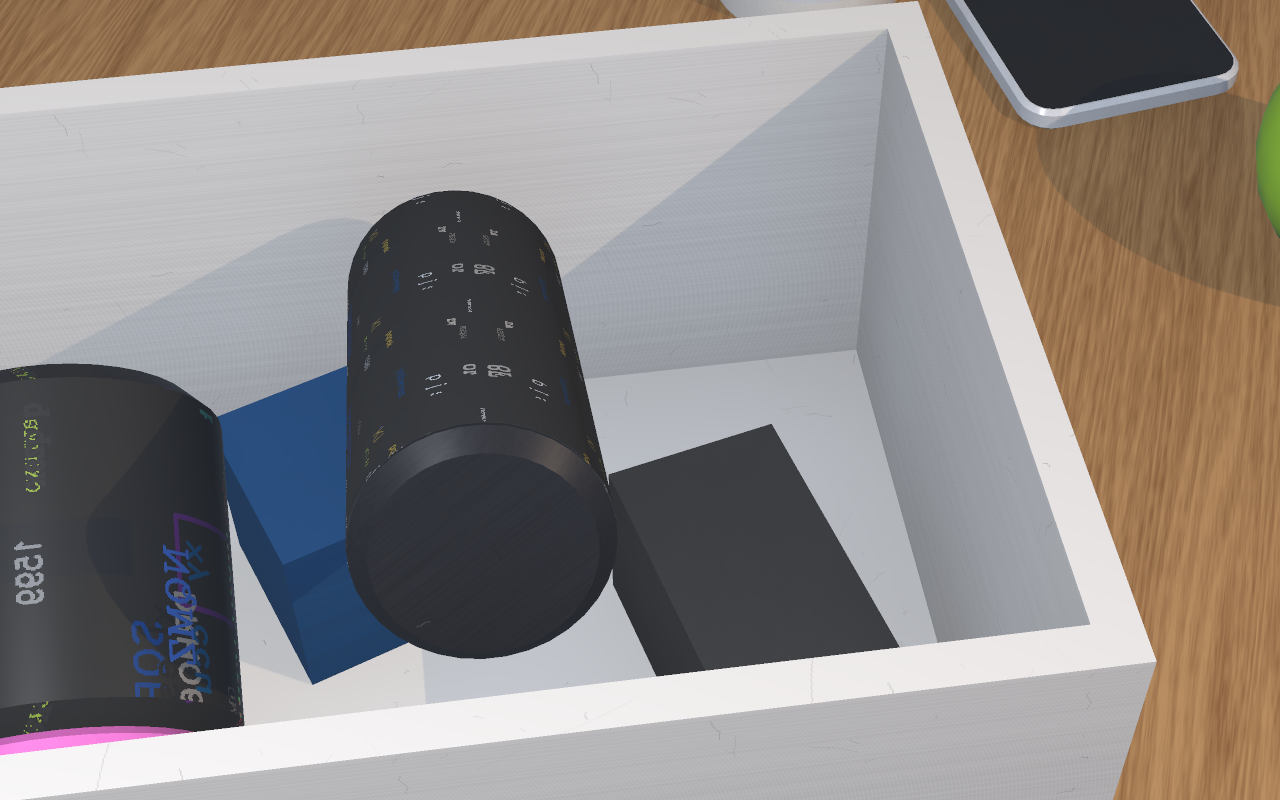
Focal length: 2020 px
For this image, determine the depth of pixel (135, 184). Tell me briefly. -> Maybe 0.505 metres.
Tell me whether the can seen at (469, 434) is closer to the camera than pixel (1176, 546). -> Yes
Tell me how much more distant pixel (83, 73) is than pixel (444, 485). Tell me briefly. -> 0.297 metres.
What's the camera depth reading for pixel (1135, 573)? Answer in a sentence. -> Its depth is about 0.537 metres.
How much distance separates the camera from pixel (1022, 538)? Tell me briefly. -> Around 0.424 metres.
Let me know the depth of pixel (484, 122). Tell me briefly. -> Somewhere near 0.505 metres.
